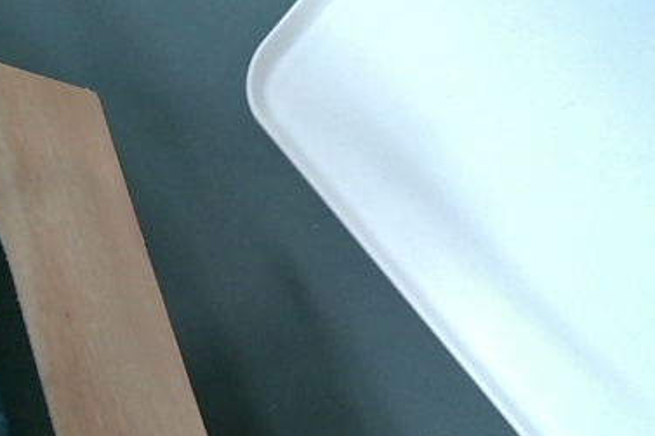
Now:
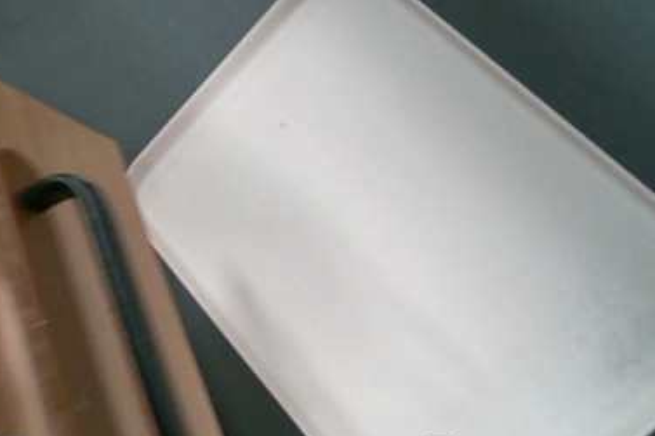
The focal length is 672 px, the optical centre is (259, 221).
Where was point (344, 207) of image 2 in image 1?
[578, 102]
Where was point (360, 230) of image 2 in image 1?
[603, 135]
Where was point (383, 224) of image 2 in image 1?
[641, 127]
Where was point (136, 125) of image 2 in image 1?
out of view
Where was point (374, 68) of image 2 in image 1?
out of view
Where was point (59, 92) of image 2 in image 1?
out of view
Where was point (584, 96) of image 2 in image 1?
out of view
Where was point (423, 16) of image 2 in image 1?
out of view
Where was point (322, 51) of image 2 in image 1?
out of view
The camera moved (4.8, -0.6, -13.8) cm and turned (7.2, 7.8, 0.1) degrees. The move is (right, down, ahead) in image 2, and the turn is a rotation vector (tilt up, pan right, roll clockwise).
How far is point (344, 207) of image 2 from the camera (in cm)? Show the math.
Same point in image 1: (578, 102)
Lens distortion: small
Without the rotation = (578, 102) rotated by (-7.2, -7.8, -0.1) degrees = (468, 191)
Shift in x = 468 - 344 = 124 px
Pixels from centre = 468 - 259 = 209 px
Depth = (focal length * move right - pixels from centre * move ahead) / shift = (672 * 4.8 - 209 * (-13.8)) / 124 = (3225.6 - (-2884.2)) / 124 = 6109.8 / 124 = 49.3 cm
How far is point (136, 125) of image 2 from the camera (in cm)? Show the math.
Same point in image 1: out of view, so can't triangulate
Depth by eye: about 56.1 cm
